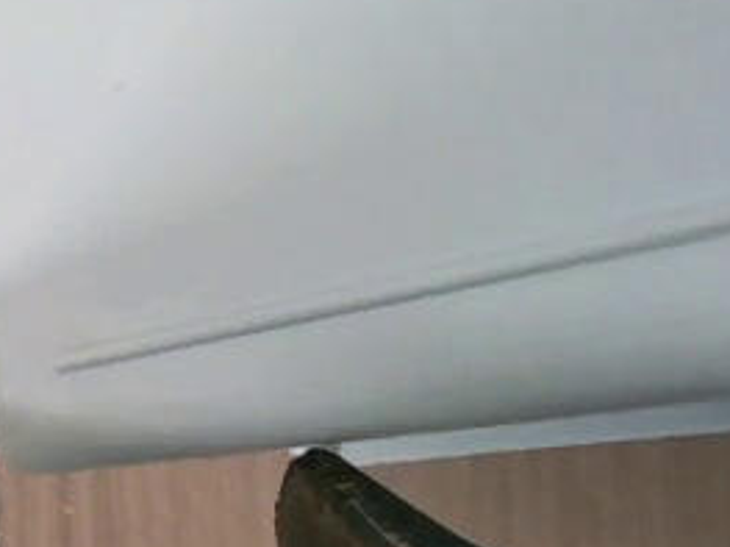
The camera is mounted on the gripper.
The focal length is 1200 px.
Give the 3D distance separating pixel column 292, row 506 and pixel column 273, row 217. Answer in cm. Around 3.4 centimeters
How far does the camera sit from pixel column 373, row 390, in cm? Around 13.8 centimeters
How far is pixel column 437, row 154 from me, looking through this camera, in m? Around 0.137 meters
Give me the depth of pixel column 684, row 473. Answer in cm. Around 19.4 centimeters
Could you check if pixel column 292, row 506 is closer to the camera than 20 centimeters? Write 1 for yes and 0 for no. 1
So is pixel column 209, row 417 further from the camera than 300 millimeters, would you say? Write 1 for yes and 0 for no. 0
